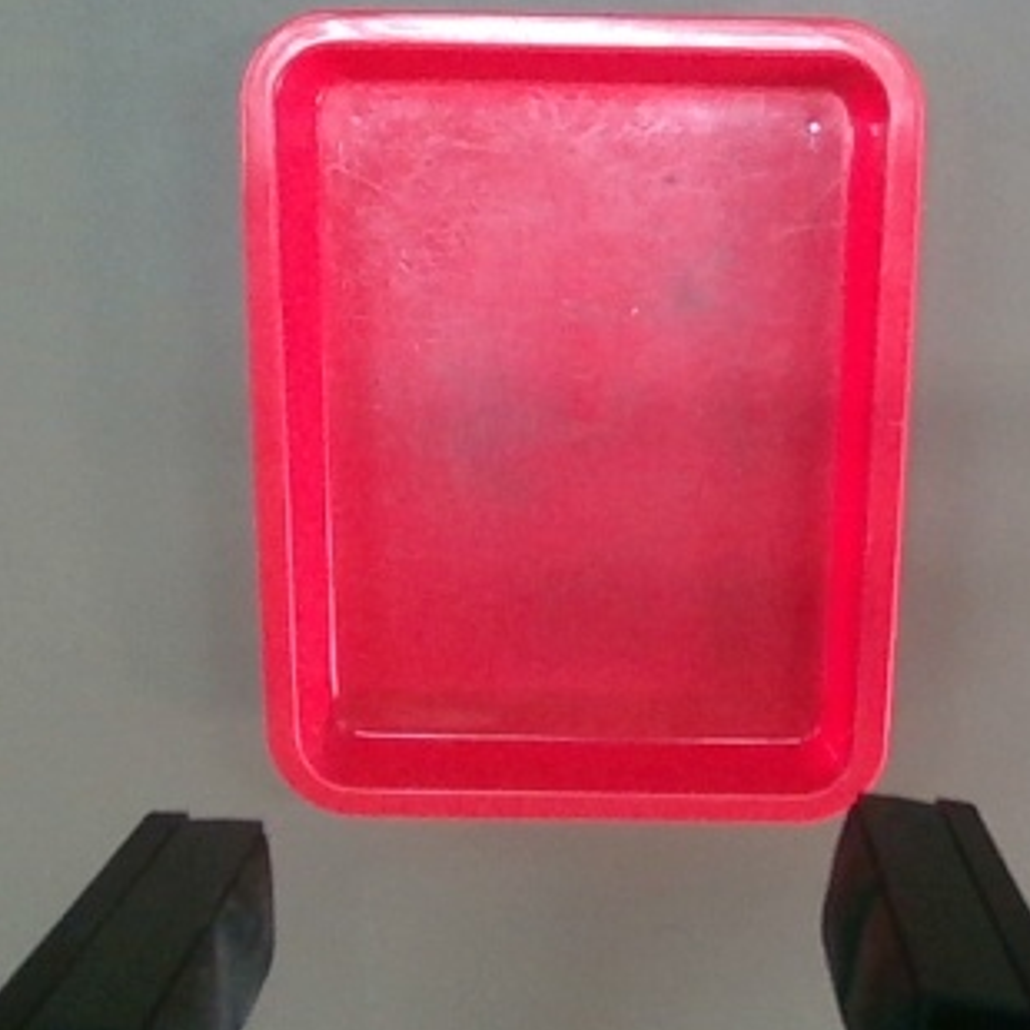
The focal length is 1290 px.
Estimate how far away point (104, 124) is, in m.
0.53
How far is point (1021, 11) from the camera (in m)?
0.52
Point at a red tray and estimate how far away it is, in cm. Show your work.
Location: (586, 267)
Endpoints: (570, 816), (584, 19)
Apparent span = √((584 - 570)² + (816 - 19)²) = 797 px
Real span ≈ 33.2 cm
Distance from the camera = focal length · real span / apparent span = 1290 · 33.2 / 797 = 53.7 cm
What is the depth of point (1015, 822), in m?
0.58
